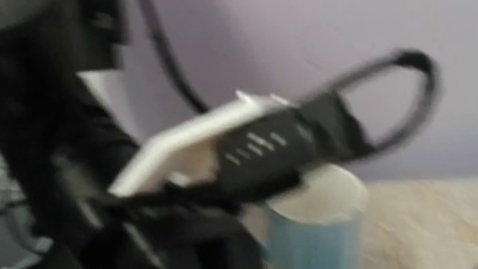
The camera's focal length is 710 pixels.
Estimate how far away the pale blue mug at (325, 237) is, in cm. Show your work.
True size ≈ 7.5 cm
Opposite edges: (269, 230), (358, 242)
Size in the image = √((358 − 269)² + (242 − 230)²) = 90 px
Distance from the camera = focal length × true size / size in the image = 710 × 7.5 / 90 = 59.2 cm
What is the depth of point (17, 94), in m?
0.285
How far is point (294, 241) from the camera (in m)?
0.555
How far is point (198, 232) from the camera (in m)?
0.278
